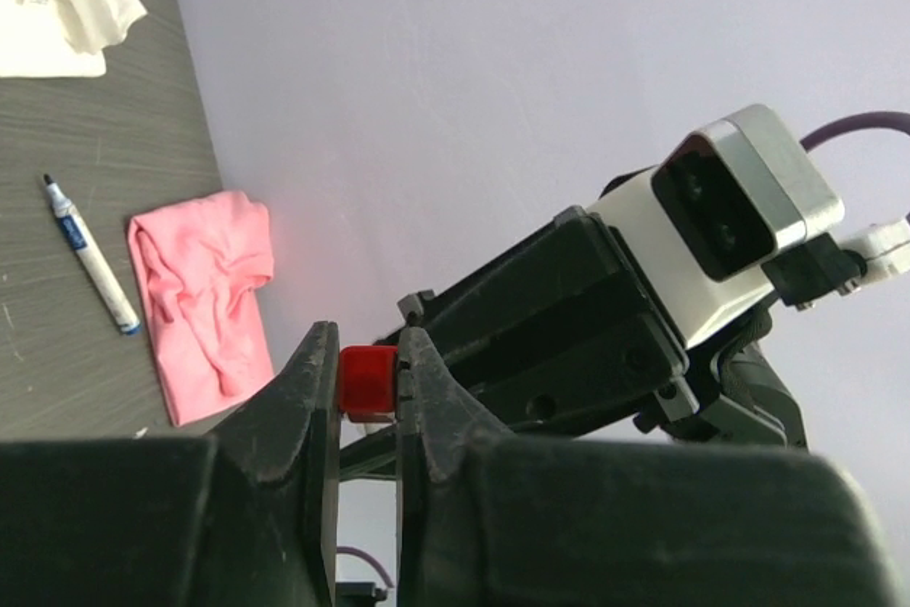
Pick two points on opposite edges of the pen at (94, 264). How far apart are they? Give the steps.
Real size ≈ 13.6 cm
Endpoints: (44, 175), (133, 333)
Size in the image = √((133 - 44)² + (333 - 175)²) = 181 px
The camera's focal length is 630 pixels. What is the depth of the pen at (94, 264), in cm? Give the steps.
Depth = focal length × real size / size in the image = 630 × 13.6 / 181 = 47.3 cm
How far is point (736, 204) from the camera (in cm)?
17.9
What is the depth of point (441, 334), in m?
0.21
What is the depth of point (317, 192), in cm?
77.9
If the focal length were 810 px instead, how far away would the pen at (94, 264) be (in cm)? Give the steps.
Depth = focal length × real size / size in the image = 810 × 13.6 / 181 = 60.9 cm
